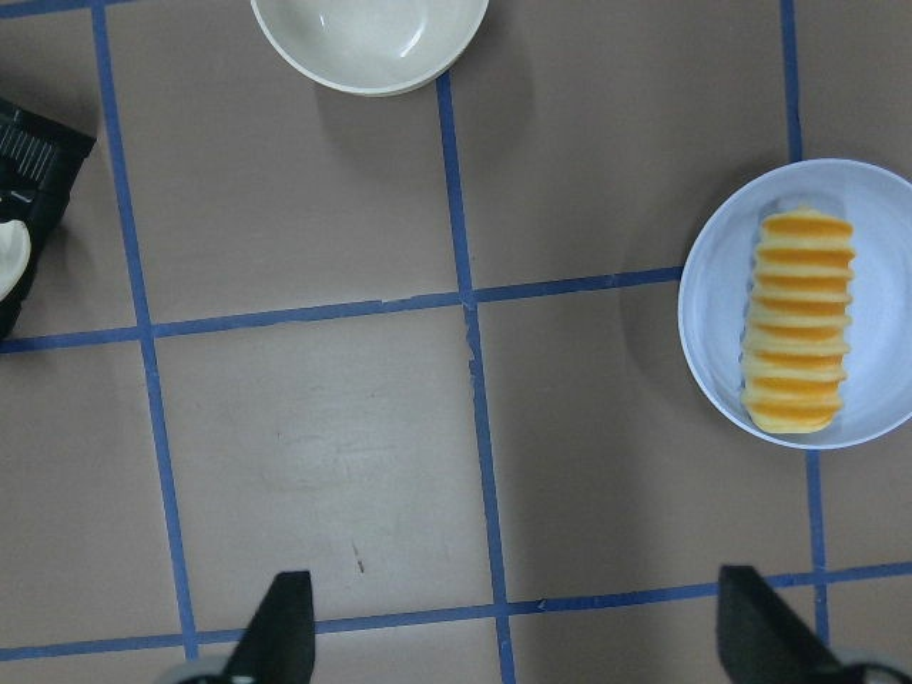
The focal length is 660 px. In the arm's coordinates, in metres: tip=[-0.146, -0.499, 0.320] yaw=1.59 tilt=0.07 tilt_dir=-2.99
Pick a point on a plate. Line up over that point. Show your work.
Plate: at (857, 191)
Spot straight below the gripper: (484, 401)
Error right in the picture ≈ 0.262 m
Error up in the picture ≈ 0.143 m
Picture right, in the arm's axes = (cos(yaw), sin(yaw)) = (cos(1.59), sin(1.59)) = (-0.019, 1.000)
Picture up, in the arm's axes = (-sin(yaw), cos(yaw)) = (-1.000, -0.019)
Move = error right × picture right + error up × picture up = 0.262 × (-0.019, 1.000) + 0.143 × (-1.000, -0.019) = (-0.148, 0.259) m
Target = tip + move = (-0.146, -0.499) + (-0.148, 0.259) = (-0.294, -0.240) m
Length of the move = √((-0.148)² + 0.259²) = 0.298 m
Lined up before the move (within 0.02 m)? 0.298 ≥ 0.02, so no
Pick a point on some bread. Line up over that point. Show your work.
Bread: at (793, 348)
Spot straight below the gripper: (484, 401)
Error right in the picture ≈ 0.203 m
Error up in the picture ≈ 0.037 m
Picture right, in the arm's axes = (cos(yaw), sin(yaw)) = (cos(1.59), sin(1.59)) = (-0.019, 1.000)
Picture up, in the arm's axes = (-sin(yaw), cos(yaw)) = (-1.000, -0.019)
Move = error right × picture right + error up × picture up = 0.203 × (-0.019, 1.000) + 0.037 × (-1.000, -0.019) = (-0.041, 0.202) m
Target = tip + move = (-0.146, -0.499) + (-0.041, 0.202) = (-0.187, -0.297) m
Length of the move = √((-0.041)² + 0.202²) = 0.206 m
Lined up before the move (within 0.02 m)? 0.206 ≥ 0.02, so no
